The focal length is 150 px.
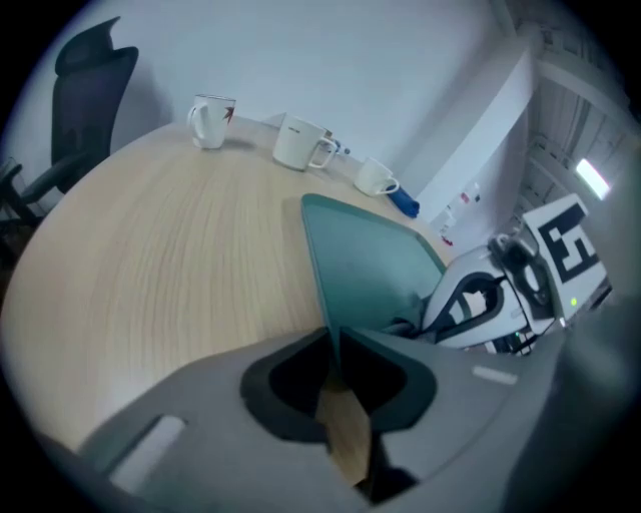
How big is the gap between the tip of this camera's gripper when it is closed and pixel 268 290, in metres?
0.058

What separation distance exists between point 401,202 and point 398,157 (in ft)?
2.397

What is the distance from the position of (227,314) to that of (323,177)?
0.345 metres

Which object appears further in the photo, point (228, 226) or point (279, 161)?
point (279, 161)

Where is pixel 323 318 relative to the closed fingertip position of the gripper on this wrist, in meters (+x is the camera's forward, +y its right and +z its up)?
(0.016, -0.010, -0.002)

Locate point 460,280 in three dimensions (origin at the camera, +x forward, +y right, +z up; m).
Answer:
(0.114, 0.127, -0.024)

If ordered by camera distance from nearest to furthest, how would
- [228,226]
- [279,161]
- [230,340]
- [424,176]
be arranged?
[230,340] < [228,226] < [279,161] < [424,176]

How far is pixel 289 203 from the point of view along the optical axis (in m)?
0.198

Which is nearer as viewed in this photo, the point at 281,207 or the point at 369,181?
the point at 281,207

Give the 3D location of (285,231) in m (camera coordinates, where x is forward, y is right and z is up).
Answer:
(0.159, -0.043, 0.025)

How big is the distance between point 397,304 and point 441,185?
1222 mm

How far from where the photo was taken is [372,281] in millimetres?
173

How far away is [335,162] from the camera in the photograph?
525mm

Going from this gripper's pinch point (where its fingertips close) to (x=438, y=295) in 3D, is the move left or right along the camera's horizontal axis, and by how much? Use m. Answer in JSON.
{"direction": "right", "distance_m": 0.100}

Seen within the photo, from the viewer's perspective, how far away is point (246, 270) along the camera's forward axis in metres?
0.109

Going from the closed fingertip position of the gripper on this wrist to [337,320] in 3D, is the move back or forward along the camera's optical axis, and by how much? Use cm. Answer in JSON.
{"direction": "forward", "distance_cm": 2.2}

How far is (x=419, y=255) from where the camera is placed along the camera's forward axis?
11.22 inches

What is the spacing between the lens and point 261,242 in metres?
0.133

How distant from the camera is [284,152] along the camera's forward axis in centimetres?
25.8

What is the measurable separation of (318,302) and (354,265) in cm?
6.7

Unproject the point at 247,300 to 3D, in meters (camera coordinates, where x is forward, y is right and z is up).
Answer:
(0.095, -0.054, -0.031)

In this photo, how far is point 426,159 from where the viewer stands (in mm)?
863

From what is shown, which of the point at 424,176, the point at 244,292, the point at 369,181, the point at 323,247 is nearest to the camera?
the point at 244,292

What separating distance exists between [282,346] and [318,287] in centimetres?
6.8

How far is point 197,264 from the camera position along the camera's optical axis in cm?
9.0

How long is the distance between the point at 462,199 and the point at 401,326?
1.908 metres

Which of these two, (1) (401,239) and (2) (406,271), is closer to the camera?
(2) (406,271)
